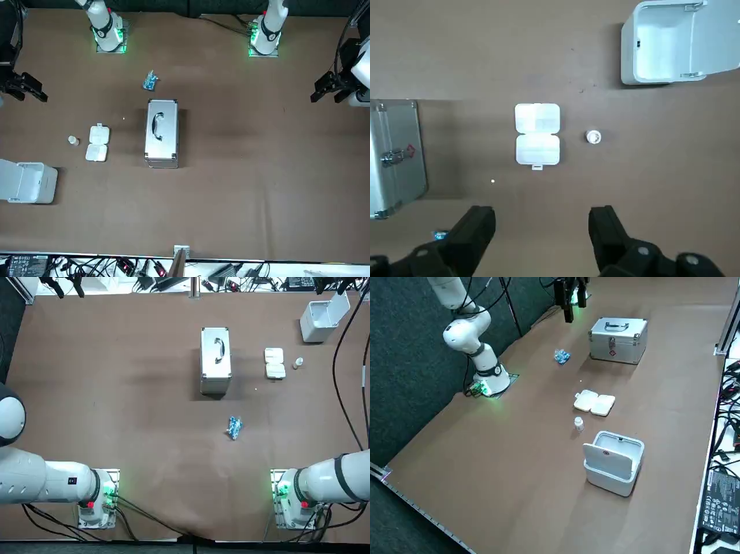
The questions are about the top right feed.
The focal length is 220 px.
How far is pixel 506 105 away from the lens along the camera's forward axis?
56.7cm

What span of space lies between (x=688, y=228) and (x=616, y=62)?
496mm

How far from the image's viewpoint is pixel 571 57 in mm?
543

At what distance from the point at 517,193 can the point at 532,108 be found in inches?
9.24

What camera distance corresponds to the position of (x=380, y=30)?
21.16 inches

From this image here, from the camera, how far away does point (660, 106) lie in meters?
0.56

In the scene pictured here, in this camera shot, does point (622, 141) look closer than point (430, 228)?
Yes

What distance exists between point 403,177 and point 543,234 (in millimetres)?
383

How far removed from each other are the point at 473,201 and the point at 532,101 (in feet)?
1.06

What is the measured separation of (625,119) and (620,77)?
10.4 cm

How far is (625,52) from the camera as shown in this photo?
491 mm

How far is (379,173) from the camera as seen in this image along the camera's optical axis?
0.45 metres

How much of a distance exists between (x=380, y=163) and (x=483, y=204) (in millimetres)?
262

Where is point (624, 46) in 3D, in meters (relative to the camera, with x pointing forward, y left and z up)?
(0.496, -0.151, 0.211)

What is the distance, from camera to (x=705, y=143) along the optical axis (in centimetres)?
57.4

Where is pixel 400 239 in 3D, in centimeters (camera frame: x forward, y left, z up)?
(64.0, 45.0, -28.5)

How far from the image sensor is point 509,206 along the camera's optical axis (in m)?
0.62

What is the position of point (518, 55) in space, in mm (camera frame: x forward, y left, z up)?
(544, 94, 208)

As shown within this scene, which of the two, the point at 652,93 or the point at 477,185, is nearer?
the point at 652,93

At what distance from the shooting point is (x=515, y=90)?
560 millimetres

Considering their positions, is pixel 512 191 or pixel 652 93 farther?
pixel 512 191
